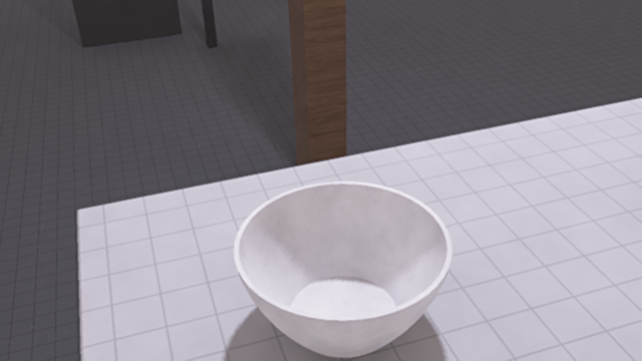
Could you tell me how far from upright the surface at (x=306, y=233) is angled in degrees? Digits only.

26

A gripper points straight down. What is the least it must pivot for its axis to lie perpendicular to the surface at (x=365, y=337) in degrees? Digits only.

70

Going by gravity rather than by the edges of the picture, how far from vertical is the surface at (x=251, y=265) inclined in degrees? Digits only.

21

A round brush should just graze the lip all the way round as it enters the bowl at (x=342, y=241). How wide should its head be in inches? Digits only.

5

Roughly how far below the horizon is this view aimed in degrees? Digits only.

34

